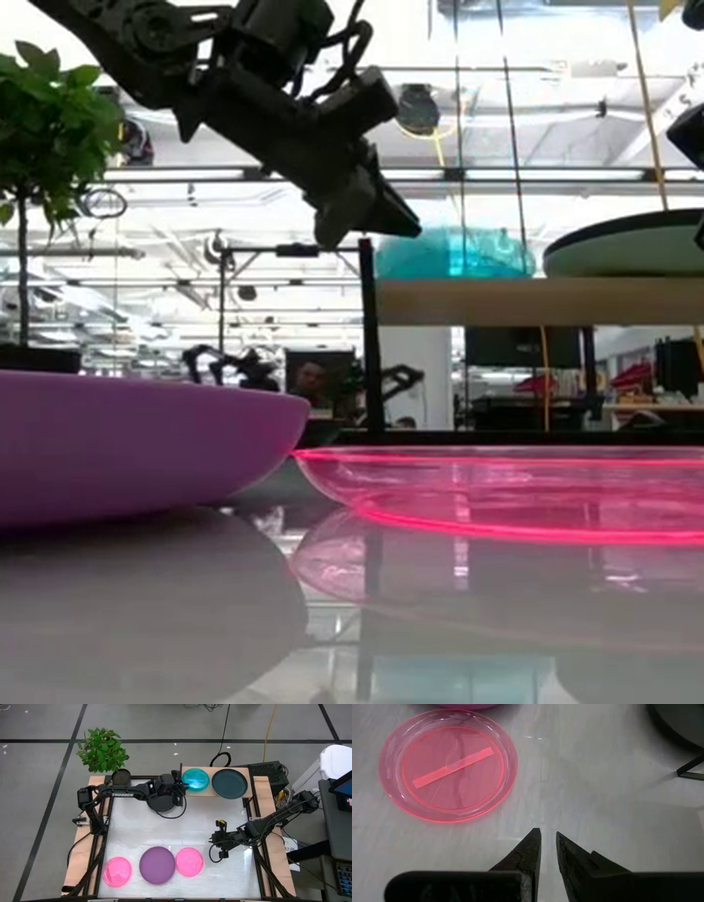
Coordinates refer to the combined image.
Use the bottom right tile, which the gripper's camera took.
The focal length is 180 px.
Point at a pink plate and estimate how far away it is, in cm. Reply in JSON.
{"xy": [451, 764], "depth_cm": 22.6}
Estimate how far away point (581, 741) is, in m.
0.273
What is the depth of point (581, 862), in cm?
6.6
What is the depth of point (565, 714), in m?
0.288
